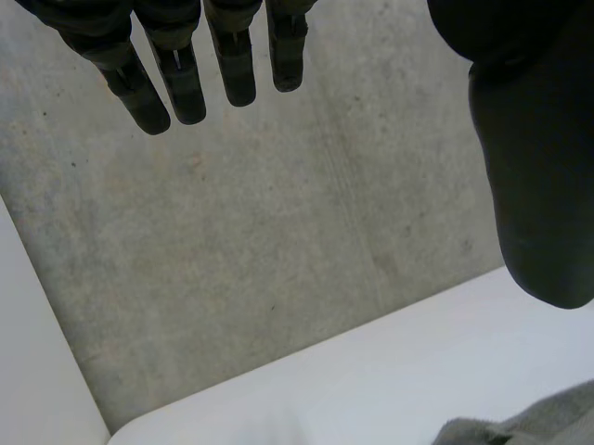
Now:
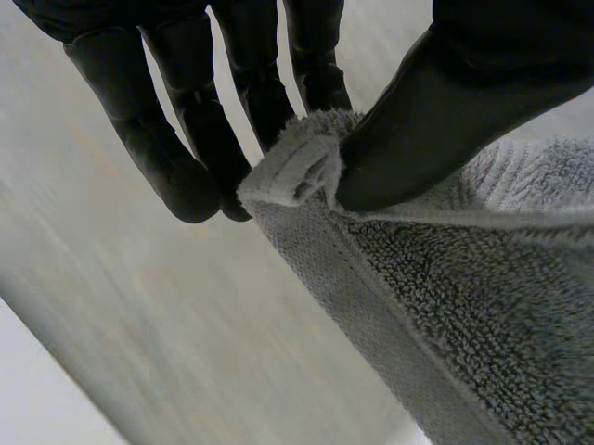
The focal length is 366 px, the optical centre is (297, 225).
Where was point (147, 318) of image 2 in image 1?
[92, 208]
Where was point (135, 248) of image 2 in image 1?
[102, 151]
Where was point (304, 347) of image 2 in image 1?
[208, 275]
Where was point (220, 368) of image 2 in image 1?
[137, 267]
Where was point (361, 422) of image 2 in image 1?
[230, 344]
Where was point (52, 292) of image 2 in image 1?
[21, 159]
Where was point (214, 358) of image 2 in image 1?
[135, 258]
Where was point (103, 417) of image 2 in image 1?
[31, 270]
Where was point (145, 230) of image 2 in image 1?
[115, 139]
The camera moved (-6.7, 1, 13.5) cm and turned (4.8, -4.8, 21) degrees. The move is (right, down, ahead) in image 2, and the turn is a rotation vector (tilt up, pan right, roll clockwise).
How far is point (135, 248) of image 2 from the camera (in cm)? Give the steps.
In image 1: (102, 151)
Lens distortion: small
Without the rotation = (102, 151) rotated by (-4.8, 4.8, -21) degrees = (133, 250)
Disparity in x = 133 − 135 = -2 px, too small to triangulate
Depth ≈ 52.2 cm
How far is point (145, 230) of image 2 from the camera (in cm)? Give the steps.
In image 1: (115, 139)
Lens distortion: small
Without the rotation = (115, 139) rotated by (-4.8, 4.8, -21) degrees = (140, 235)
Disparity in x = 140 − 145 = -5 px, too small to triangulate
Depth ≈ 52.4 cm
